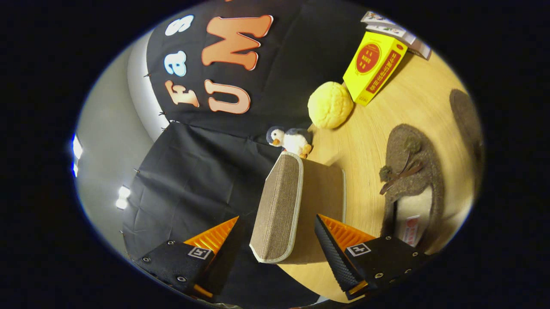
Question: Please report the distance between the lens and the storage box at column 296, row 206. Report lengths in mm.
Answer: Approximately 238 mm.

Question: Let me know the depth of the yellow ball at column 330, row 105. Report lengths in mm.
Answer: Looks like 357 mm.

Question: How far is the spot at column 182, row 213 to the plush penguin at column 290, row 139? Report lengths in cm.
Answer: My estimate is 97 cm.

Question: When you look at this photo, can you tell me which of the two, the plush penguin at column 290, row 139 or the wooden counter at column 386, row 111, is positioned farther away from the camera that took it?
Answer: The plush penguin is the more distant one.

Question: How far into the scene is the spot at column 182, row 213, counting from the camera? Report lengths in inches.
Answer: Maybe 31 in.

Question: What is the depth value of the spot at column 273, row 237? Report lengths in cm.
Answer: Close to 20 cm.

